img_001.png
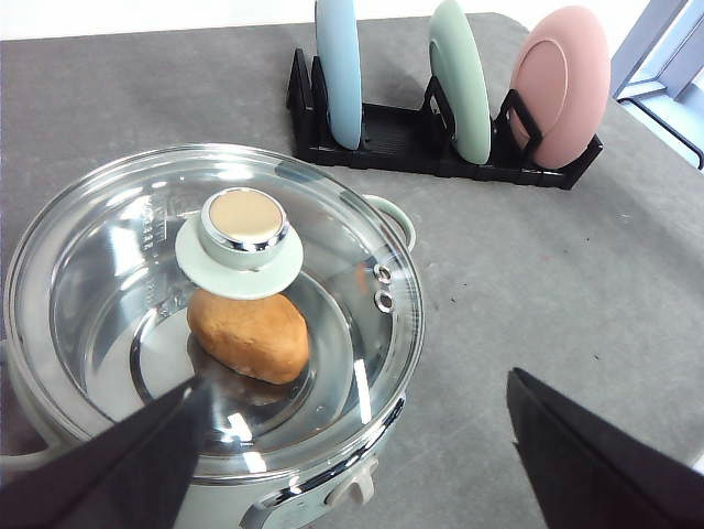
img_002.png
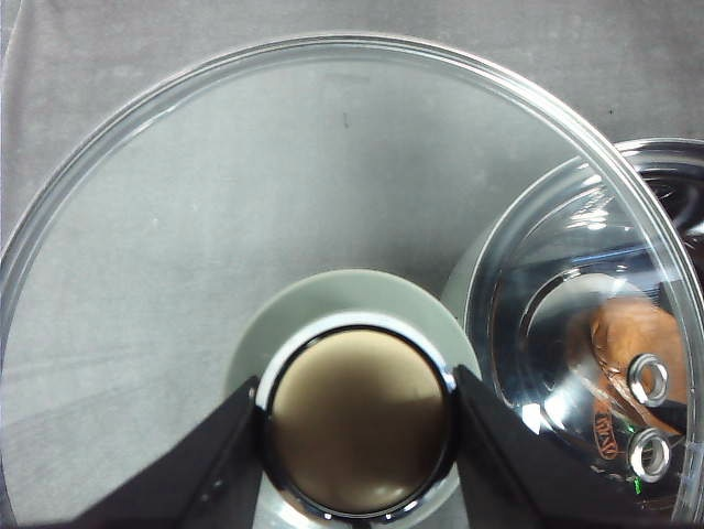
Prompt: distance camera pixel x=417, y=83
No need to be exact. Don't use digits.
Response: forty-seven centimetres

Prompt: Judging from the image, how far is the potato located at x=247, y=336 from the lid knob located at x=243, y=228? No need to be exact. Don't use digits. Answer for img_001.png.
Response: ten centimetres

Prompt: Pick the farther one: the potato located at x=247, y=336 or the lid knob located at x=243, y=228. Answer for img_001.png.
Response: the potato

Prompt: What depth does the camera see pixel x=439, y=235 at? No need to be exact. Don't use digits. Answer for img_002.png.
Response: forty-three centimetres

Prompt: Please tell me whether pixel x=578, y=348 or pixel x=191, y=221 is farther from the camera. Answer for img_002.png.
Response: pixel x=191, y=221

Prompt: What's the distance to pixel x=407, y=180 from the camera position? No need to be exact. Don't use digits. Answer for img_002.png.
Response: forty-five centimetres

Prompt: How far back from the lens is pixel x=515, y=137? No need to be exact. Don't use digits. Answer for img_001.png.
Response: seventy-one centimetres

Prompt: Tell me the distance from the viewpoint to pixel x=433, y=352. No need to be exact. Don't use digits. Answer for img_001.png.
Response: forty-nine centimetres

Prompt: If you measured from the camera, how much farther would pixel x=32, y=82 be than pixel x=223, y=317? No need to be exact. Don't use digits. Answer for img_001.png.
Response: twenty-four centimetres

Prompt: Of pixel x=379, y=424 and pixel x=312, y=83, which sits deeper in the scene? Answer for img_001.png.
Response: pixel x=312, y=83

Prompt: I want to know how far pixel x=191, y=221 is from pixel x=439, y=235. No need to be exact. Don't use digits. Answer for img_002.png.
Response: twenty-two centimetres

